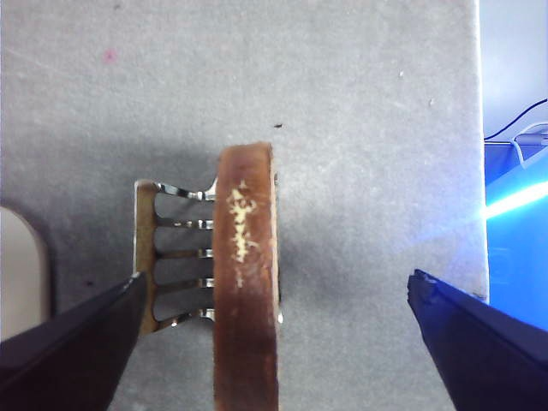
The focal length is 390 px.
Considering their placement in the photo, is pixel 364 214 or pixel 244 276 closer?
pixel 244 276

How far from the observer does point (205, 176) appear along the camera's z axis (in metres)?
0.26

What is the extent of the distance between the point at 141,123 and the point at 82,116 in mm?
45

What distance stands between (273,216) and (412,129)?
166 millimetres

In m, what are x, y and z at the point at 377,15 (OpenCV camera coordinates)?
(0.064, -0.126, 0.259)

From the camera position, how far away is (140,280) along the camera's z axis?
124 millimetres

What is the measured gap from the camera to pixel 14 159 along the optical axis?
0.28 m

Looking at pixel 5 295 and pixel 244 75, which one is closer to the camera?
pixel 5 295

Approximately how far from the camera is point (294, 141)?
0.26 meters

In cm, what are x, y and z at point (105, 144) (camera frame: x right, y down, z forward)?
(-12.3, -4.4, 27.5)

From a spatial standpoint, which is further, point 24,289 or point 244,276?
point 24,289

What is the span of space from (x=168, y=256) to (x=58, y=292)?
0.08m

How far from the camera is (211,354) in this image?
0.25 m

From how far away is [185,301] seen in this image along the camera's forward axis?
0.843 feet

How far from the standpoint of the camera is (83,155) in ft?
0.91

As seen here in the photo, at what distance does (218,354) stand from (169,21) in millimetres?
250

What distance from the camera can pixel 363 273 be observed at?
245mm
